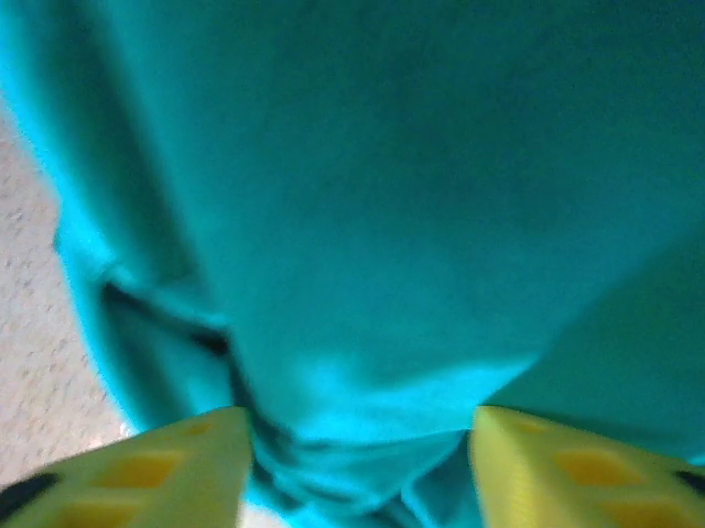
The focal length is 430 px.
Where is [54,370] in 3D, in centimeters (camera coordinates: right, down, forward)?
(-16.3, 5.6, 23.2)

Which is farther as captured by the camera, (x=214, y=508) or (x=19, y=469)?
(x=19, y=469)

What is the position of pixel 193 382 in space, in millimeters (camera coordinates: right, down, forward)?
(-42, 29, 111)

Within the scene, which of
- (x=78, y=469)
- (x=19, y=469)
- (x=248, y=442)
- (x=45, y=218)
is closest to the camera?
(x=78, y=469)

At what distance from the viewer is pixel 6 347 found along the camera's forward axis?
0.785 feet

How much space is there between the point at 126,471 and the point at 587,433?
7.9cm

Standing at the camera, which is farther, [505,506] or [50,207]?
[50,207]

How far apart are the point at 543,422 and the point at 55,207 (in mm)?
300

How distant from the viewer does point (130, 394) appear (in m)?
0.108

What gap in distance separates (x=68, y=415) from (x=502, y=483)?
233 millimetres

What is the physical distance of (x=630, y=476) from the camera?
0.063m

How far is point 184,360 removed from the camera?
0.362 feet

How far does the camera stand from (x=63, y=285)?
0.249 m

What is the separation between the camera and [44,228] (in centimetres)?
26.4

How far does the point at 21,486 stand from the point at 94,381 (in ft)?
0.628

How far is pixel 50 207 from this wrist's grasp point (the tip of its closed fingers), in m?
0.271

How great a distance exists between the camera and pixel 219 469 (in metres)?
0.074

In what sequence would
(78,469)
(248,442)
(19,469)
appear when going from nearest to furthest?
(78,469) → (248,442) → (19,469)

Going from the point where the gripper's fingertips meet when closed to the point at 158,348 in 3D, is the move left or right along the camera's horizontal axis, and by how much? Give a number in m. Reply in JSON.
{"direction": "left", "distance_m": 0.051}

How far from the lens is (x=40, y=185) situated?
0.275 metres

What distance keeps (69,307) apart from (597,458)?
10.52 inches

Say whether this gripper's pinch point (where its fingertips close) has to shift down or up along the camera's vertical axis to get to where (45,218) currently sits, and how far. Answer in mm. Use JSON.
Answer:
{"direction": "up", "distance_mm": 66}

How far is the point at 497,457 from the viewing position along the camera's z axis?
0.077 m

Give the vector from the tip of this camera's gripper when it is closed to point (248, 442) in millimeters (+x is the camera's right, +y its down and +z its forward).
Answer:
(-24, 2, -2)

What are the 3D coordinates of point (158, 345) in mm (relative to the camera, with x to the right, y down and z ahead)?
(-50, 20, 109)

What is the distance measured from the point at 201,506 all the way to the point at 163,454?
11 millimetres
